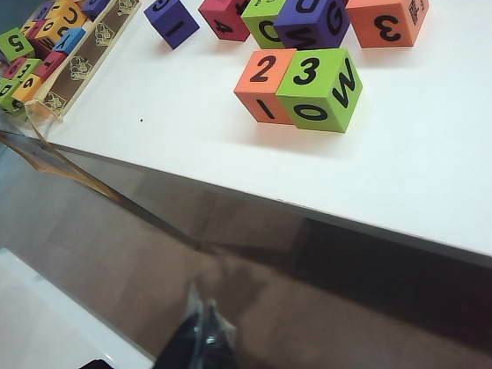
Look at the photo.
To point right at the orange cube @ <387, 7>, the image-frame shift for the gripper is up.
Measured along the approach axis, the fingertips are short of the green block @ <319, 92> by 24.0cm.
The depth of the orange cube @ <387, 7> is 33.7cm.
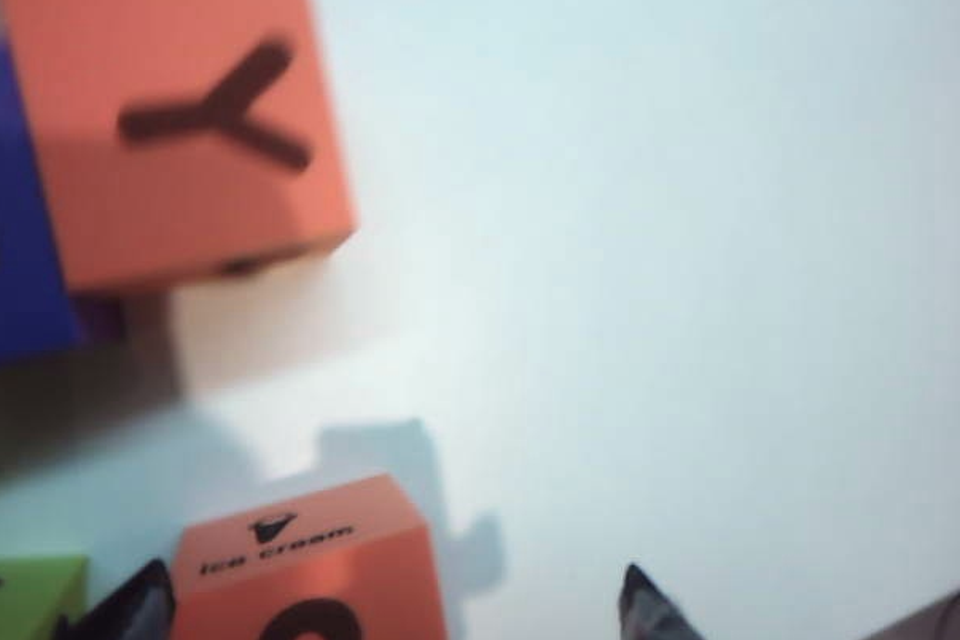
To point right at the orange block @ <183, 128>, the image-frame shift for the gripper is up.
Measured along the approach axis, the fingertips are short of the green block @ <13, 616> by 2.2cm.
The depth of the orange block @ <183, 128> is 12.0cm.
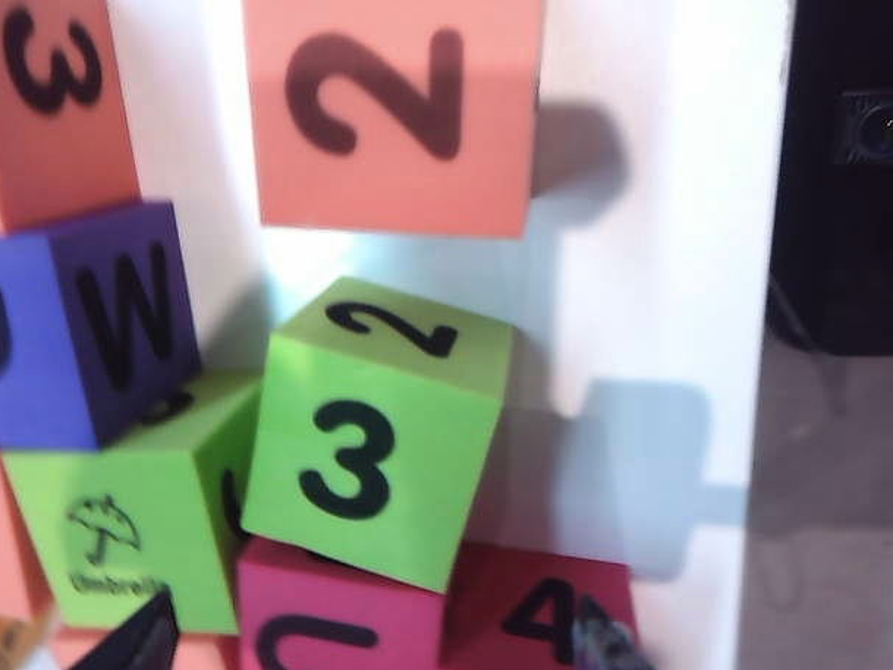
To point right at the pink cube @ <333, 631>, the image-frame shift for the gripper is down.
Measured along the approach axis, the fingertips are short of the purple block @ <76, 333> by 6.4cm.
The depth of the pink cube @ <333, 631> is 16.2cm.
